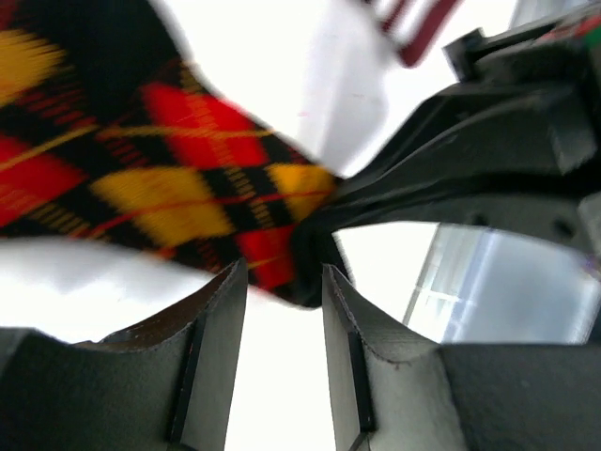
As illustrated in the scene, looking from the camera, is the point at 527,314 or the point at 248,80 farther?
the point at 527,314

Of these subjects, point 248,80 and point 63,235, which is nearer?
point 63,235

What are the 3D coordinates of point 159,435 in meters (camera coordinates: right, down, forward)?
(-0.025, 0.037, 0.066)

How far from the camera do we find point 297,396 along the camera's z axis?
24.2 cm

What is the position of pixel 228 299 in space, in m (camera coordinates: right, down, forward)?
(-0.021, 0.021, 0.109)

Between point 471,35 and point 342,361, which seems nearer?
point 342,361

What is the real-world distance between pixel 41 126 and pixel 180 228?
0.211ft

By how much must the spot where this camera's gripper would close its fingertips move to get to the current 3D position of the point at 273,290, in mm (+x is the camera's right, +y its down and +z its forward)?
(-8, 17, 54)

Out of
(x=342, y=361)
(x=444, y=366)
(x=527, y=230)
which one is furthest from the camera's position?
(x=527, y=230)

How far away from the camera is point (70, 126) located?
0.131 meters

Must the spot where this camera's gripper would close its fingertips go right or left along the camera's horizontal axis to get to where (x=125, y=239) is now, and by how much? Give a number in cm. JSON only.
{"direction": "left", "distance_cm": 6.7}

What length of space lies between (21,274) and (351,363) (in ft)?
0.442

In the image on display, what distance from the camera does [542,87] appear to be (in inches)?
3.98

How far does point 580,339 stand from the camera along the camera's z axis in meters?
0.570

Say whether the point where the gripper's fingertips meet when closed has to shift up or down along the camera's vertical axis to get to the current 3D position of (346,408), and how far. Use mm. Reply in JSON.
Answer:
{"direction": "down", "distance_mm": 19}

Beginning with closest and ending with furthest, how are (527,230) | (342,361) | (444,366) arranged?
(444,366)
(342,361)
(527,230)

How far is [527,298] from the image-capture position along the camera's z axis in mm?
432

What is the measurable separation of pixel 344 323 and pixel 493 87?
101 millimetres

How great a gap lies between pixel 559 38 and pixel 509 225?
0.062m

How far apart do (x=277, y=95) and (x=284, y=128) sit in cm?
1.6

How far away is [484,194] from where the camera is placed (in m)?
0.133

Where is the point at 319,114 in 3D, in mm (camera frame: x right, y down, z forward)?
(11, -62, 202)

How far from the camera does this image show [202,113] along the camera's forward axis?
16.2 cm

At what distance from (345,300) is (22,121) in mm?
122

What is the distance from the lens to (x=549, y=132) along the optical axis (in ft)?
0.316

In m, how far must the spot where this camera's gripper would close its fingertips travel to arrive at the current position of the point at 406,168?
0.065

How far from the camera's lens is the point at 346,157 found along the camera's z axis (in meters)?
0.220
